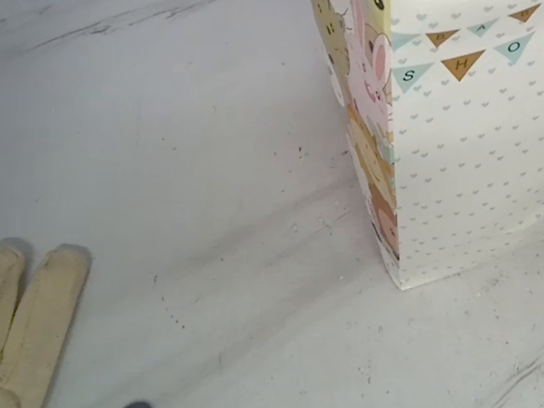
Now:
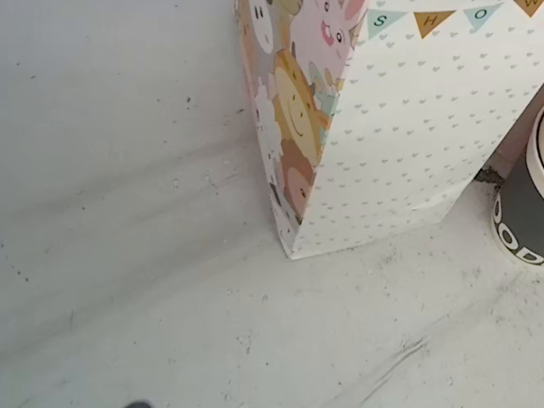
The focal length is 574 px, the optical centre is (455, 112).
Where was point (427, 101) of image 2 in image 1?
[486, 135]
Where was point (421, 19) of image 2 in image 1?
[451, 65]
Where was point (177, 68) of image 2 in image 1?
[288, 121]
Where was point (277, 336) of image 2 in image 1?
[395, 364]
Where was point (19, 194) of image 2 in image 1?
[172, 252]
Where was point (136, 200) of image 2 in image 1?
[264, 247]
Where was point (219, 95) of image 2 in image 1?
[326, 140]
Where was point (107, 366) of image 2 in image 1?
[251, 400]
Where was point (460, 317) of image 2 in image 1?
out of view
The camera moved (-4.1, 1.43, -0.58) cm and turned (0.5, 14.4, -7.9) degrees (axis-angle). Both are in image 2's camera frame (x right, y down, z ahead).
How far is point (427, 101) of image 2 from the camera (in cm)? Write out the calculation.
In image 1: (486, 135)
Lens distortion: small
Corrected for the turn = (486, 135) rotated by (-0.5, -14.4, 7.9) degrees = (337, 135)
Shift in x = 337 − 427 = -90 px
Pixels from centre = 337 − 455 = -118 px
Depth = (focal length × move right − pixels from centre × move ahead) ÷ shift = (574 × (-4.1) − (-118) × (-0.58)) ÷ (-90) = (-2353.4 − 68.44) ÷ (-90) = -2421.84 ÷ (-90) = 26.9 cm
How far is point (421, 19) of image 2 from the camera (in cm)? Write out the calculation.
In image 1: (451, 65)
Lens distortion: small, but non-square pixels can throw off triangulation
Estimated depth ≈ 21.9 cm
